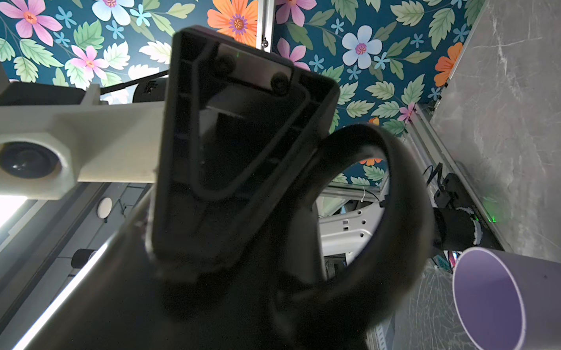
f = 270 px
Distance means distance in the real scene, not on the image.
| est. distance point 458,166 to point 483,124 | 8.6 centimetres. |
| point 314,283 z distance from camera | 6.4 centimetres. |
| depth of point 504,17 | 35.4 centimetres. |
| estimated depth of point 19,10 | 56.5 centimetres. |
